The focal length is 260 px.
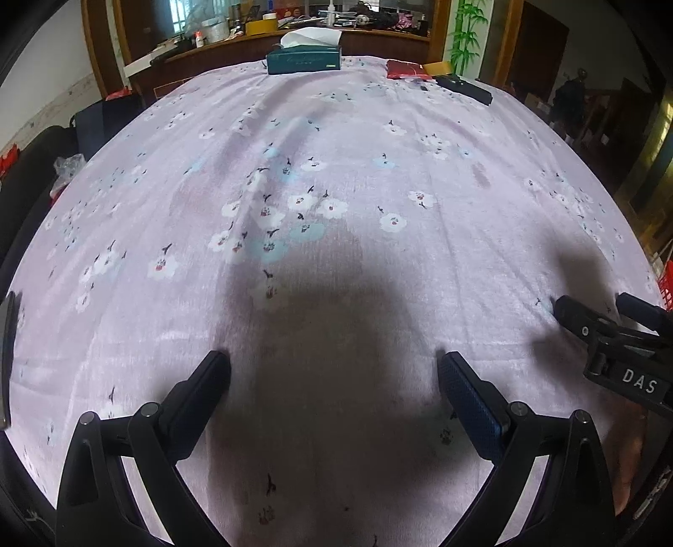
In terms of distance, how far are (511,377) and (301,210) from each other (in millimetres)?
161

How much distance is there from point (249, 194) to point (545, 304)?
0.21m

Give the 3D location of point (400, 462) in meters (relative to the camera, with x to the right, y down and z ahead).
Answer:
(0.028, 0.079, 0.089)

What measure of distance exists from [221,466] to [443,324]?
0.13m

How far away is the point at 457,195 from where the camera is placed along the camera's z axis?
0.18 metres

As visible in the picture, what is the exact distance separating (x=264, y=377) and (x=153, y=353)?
0.07m

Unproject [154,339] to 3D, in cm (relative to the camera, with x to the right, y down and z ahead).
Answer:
(-10.0, 3.3, 11.5)

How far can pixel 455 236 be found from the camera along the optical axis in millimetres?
156

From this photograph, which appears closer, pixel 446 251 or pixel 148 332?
pixel 148 332

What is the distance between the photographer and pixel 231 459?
0.285 feet

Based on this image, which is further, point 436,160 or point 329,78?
point 329,78

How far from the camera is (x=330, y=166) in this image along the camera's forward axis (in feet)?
0.63

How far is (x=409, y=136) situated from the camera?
0.23m

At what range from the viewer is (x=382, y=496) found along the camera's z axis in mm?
80

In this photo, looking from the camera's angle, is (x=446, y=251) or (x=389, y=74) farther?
(x=389, y=74)

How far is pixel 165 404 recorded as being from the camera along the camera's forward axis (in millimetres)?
67

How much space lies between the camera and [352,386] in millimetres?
108
